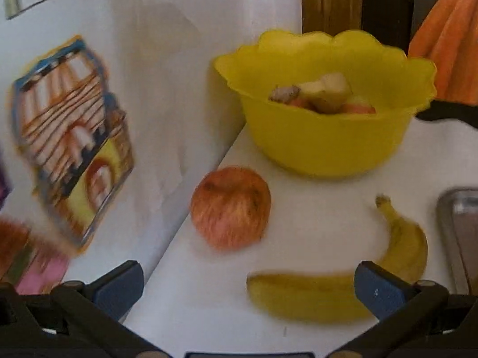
* **the red apple at pixel <230, 203> est. width:** 6.1 centimeters
* **viewer distance to the orange dress:** 49.7 centimeters
* **distance from the red apple at pixel <230, 203> to the banana at pixel <287, 295>:** 7.5 centimeters
* **true distance the orange dress at pixel <453, 26> to the metal tray at pixel <475, 219>:** 45.3 centimeters
